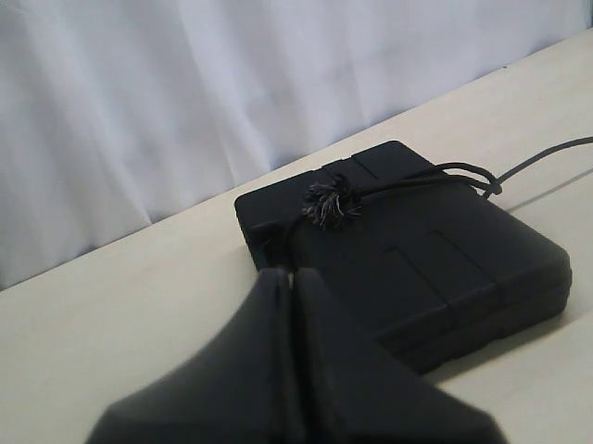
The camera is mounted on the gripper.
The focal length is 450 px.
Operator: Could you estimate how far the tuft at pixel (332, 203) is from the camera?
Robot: Roughly 430 millimeters
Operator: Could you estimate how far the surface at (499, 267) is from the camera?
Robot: Roughly 340 millimeters
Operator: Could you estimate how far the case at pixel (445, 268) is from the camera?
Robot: Roughly 355 millimeters
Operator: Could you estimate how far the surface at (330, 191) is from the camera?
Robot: Roughly 434 millimeters
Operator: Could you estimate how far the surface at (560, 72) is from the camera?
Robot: Roughly 763 millimeters
